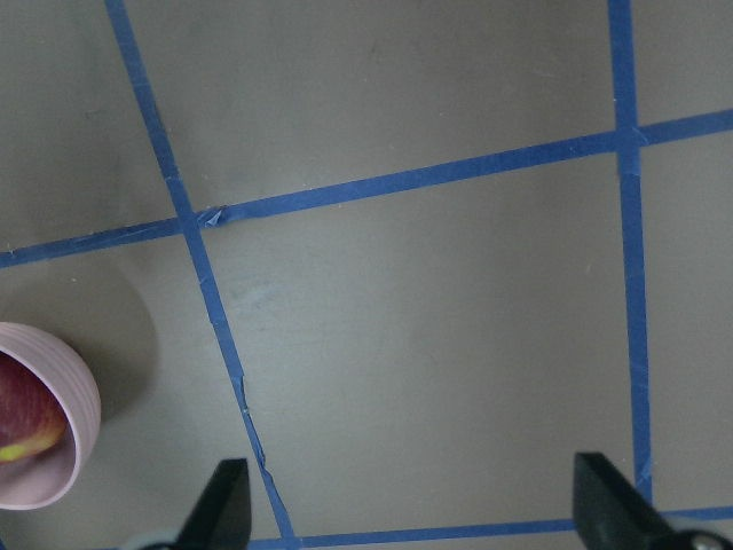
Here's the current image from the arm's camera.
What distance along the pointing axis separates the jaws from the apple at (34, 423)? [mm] 132 mm
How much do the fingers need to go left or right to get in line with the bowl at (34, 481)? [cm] Left: 22.2 cm
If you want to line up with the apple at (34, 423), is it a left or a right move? Left
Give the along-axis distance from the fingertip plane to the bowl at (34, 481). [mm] 160 mm
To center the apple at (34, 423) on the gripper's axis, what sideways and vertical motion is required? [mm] Left: 201 mm; down: 39 mm
